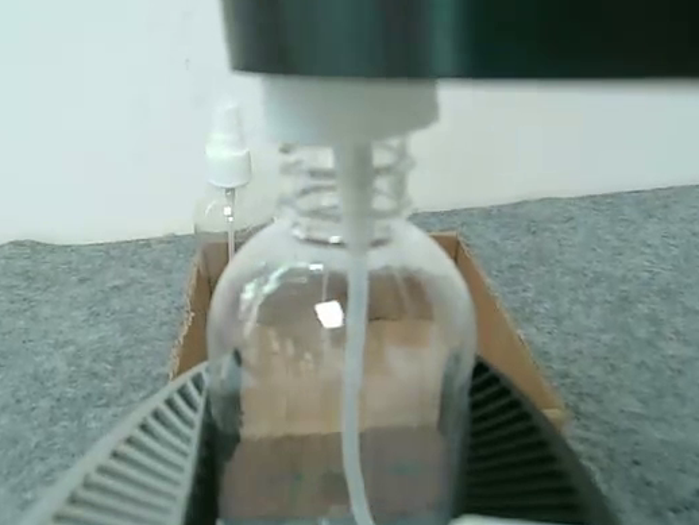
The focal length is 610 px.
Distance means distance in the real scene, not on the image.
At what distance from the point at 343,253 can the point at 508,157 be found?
1.907 feet

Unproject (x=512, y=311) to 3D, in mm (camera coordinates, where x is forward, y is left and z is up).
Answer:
(455, -119, -36)

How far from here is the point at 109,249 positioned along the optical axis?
55.3 cm

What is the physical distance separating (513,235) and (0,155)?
46.4 cm

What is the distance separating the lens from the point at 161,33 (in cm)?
50.0

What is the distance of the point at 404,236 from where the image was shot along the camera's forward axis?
0.091 metres

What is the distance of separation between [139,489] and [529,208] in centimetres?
57.3

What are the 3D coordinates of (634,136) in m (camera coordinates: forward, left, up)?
(0.650, -0.295, 0.130)

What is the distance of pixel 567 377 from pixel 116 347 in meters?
0.307

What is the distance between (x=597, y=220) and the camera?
0.591 metres

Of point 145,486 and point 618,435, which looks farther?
point 618,435

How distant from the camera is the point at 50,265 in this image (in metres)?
0.526

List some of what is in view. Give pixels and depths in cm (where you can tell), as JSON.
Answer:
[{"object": "clear bottle", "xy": [288, 367]}, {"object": "cardboard box", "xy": [513, 342], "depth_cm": 33.6}, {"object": "capped bottle", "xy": [228, 193], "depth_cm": 35.4}]

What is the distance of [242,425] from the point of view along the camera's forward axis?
0.099 meters

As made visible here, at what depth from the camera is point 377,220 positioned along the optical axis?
86mm

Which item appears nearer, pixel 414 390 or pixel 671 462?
pixel 414 390

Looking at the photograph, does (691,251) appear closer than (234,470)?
No

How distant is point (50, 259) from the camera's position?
1.746 feet
